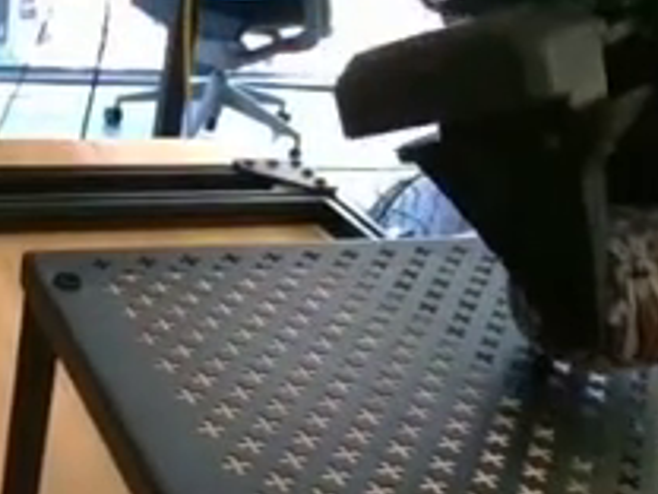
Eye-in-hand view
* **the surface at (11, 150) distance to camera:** 779 millimeters
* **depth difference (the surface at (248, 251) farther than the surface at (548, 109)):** 90 millimeters
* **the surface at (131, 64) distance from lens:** 3524 millimeters
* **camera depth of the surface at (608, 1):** 302 millimeters
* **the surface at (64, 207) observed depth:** 675 millimeters
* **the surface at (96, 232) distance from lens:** 687 millimeters
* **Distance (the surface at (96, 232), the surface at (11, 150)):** 144 millimeters
